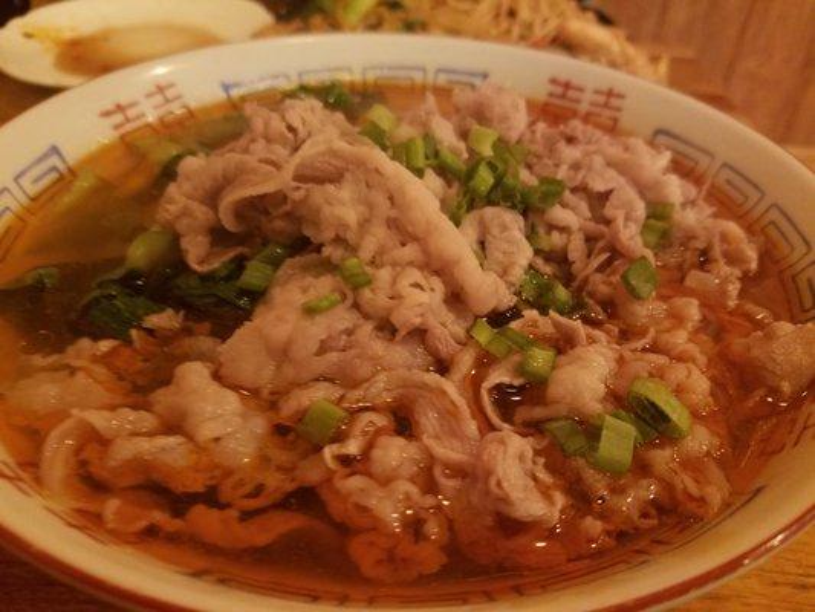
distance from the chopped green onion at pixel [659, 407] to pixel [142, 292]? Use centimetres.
approximately 12.8cm
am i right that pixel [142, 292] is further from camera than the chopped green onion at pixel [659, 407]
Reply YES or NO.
YES
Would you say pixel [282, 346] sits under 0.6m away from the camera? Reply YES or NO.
YES
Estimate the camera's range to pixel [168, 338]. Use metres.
approximately 0.287m
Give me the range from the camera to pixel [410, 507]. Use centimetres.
approximately 25.0cm
